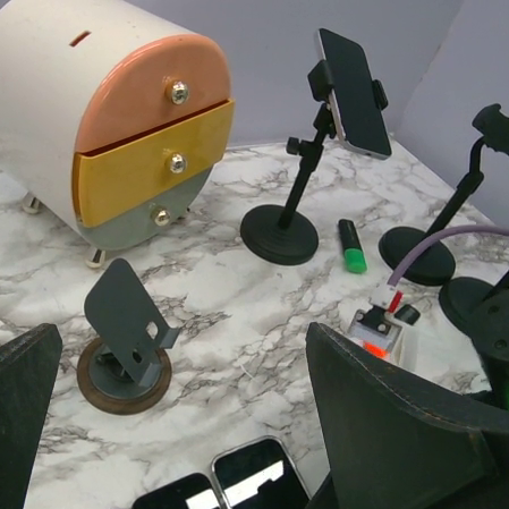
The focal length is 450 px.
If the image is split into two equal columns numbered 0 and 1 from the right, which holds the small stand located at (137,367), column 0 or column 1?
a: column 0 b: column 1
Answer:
b
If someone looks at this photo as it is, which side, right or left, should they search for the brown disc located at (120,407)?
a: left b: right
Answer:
a
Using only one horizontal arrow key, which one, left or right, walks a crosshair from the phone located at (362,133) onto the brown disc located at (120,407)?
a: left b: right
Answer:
a
